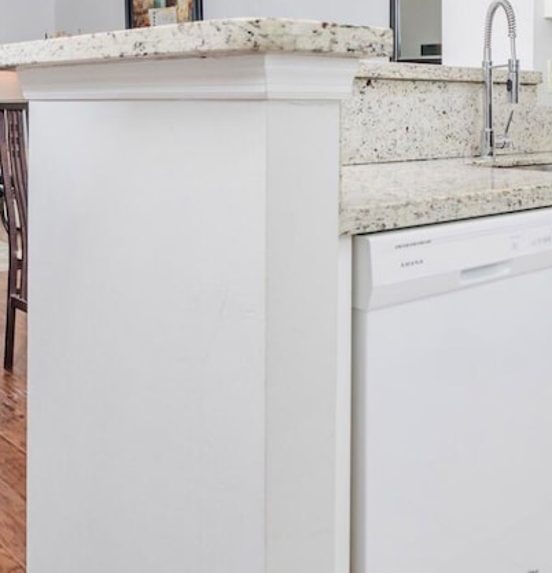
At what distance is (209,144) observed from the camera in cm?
106

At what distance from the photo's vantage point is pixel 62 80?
1.38m

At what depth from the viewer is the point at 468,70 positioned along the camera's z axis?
7.43 feet

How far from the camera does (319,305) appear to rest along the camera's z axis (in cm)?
105

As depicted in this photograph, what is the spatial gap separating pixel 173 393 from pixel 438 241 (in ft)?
1.40

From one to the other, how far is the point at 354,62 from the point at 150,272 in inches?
16.2

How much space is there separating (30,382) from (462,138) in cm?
132

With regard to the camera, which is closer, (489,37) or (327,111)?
(327,111)

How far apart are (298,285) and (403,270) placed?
0.20m

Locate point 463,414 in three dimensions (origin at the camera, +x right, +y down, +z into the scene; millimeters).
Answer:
(285, 194, 1290)

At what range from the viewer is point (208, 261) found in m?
1.08

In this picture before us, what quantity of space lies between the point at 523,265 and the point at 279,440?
0.57 metres

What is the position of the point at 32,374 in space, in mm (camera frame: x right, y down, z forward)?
(-437, 158, 1581)

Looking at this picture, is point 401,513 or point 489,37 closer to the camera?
point 401,513

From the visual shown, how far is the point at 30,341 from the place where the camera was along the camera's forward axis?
61.7 inches

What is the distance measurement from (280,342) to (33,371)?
714 millimetres

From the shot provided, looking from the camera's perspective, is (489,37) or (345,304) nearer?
(345,304)

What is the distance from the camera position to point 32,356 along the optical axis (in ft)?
5.16

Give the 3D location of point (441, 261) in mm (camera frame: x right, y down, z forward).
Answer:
(237, -35, 1212)

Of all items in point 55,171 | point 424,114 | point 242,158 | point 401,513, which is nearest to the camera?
point 242,158

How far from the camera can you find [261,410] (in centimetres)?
102

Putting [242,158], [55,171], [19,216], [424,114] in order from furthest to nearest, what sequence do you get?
[19,216] > [424,114] > [55,171] > [242,158]

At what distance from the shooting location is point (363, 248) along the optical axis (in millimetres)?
1121
